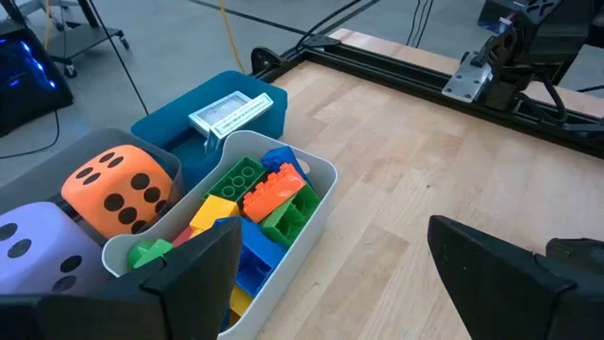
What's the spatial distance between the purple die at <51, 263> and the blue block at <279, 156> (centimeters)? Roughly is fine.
22
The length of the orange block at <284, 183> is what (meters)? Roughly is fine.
0.06
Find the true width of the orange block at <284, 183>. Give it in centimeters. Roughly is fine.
3
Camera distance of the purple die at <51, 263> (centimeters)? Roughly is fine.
25
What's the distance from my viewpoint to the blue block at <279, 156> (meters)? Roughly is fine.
0.32
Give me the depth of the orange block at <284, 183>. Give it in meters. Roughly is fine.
0.29
